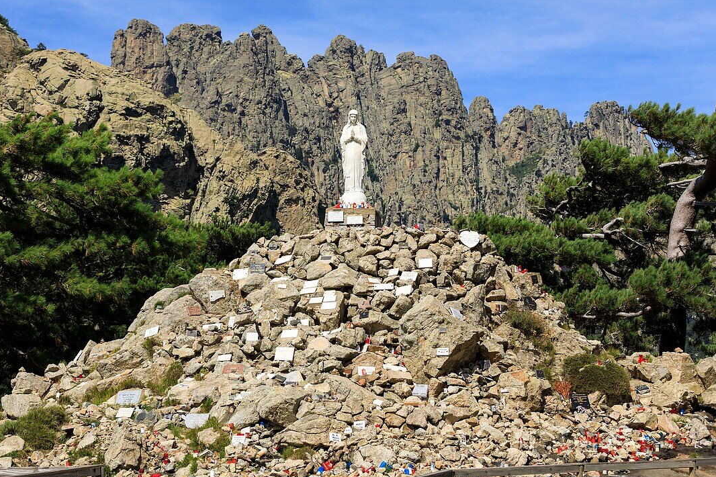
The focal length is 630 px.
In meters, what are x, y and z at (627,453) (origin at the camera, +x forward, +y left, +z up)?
(10.35, -4.44, -3.53)

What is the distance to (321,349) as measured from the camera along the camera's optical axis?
490 inches

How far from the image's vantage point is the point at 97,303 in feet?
56.8

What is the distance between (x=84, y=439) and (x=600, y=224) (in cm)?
1733

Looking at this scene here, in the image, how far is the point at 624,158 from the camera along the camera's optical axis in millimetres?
22159

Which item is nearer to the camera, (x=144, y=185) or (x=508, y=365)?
(x=508, y=365)

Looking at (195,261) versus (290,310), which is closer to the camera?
(290,310)

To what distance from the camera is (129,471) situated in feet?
31.3

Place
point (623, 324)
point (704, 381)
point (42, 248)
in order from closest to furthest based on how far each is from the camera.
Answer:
point (704, 381) → point (42, 248) → point (623, 324)

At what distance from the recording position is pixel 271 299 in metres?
14.0

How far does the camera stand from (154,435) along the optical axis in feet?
34.7

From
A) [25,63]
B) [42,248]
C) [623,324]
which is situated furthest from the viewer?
[25,63]

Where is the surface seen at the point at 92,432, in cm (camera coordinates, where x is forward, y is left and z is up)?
(1066, 453, -330)

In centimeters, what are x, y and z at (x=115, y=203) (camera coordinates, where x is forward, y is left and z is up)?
(1735, 672, 96)

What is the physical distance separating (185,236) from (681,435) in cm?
1400

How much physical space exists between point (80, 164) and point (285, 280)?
7.13 m

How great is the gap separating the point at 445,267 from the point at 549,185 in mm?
11888

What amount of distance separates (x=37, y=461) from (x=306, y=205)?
62.7 m

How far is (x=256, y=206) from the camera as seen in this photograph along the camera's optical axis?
211 ft

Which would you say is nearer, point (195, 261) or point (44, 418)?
point (44, 418)

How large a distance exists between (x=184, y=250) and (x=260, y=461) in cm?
1065

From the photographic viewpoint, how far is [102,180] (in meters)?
17.1

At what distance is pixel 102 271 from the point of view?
18.2 metres
